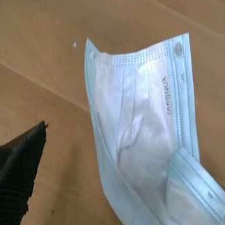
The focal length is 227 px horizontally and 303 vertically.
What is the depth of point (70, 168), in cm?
18.6
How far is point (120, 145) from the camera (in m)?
0.18
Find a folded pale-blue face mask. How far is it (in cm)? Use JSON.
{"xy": [151, 168], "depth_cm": 17.9}
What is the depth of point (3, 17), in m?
0.24
